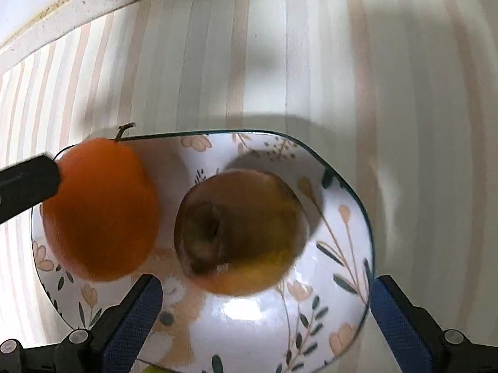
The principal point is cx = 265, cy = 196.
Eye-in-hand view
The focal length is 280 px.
**Question:** Please state where the brownish bruised apple is relative to the camera as three numbers (x, y, z) in cm, using axes x right, y down, z forward.
**Answer:** (-0.9, 1.2, 11.3)

